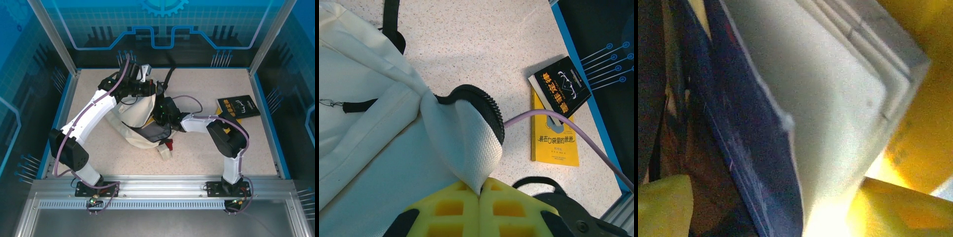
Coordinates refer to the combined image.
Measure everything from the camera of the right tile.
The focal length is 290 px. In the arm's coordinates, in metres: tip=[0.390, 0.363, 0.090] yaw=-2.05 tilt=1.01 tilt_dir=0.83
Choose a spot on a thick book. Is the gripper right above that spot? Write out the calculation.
Thick book: at (805, 85)
Going straight down, the gripper lands at: (793, 178)
Error right in the picture ≈ 0.009 m
Error up in the picture ≈ 0.034 m
Picture right, in the arm's axes = (cos(yaw), sin(yaw)) = (cos(-2.05), sin(-2.05)) = (-0.461, -0.887)
Picture up, in the arm's axes = (-sin(yaw), cos(yaw)) = (0.887, -0.461)
Move = error right × picture right + error up × picture up = 0.009 × (-0.461, -0.887) + 0.034 × (0.887, -0.461) = (0.026, -0.024) m
Target = tip + move = (0.390, 0.363) + (0.026, -0.024) = (0.416, 0.339) m
Distance to move = √(0.026² + (-0.024)²) = 0.035 m
Lined up (within 0.02 m)? 0.035 ≥ 0.02, so no
